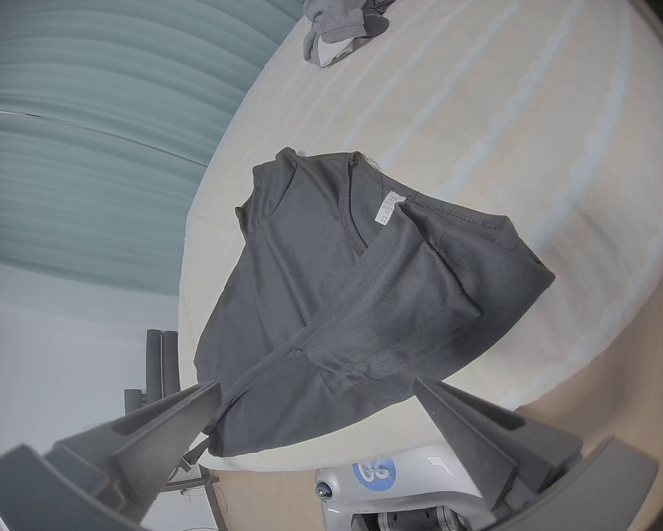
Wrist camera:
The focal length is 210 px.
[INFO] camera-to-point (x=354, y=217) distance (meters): 0.220
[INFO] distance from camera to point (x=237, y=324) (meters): 0.350
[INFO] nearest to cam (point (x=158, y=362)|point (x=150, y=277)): point (x=158, y=362)
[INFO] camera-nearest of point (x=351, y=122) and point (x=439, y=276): point (x=439, y=276)
